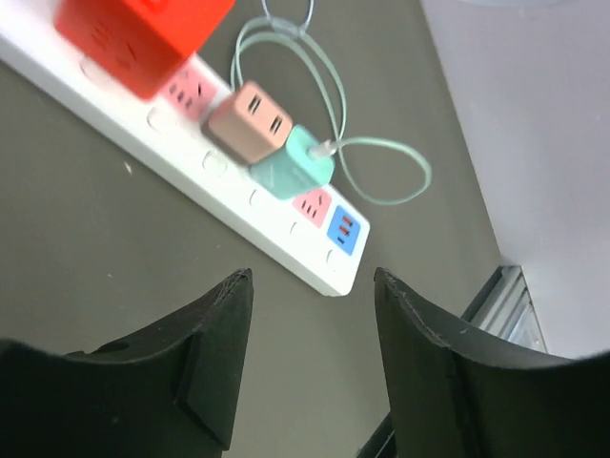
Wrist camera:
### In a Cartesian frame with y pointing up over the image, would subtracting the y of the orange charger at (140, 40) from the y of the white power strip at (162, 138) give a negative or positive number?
negative

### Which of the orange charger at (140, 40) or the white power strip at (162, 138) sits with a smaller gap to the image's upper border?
the orange charger

